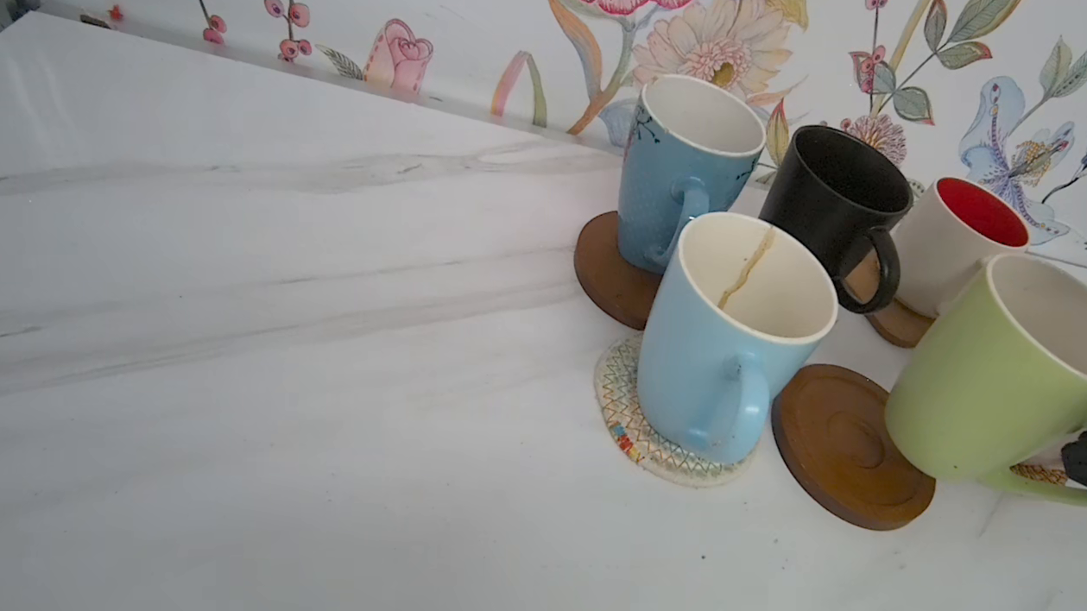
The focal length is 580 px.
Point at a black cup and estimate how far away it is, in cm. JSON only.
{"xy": [857, 212], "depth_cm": 35.6}
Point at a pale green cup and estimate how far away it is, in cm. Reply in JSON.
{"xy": [1024, 370], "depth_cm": 25.8}
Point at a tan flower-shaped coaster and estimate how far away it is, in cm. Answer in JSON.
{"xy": [650, 450], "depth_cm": 32.4}
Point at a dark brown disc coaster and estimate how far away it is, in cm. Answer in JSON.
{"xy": [840, 453], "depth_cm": 36.1}
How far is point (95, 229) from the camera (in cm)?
31.3
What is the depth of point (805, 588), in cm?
30.6
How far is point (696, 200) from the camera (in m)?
0.321
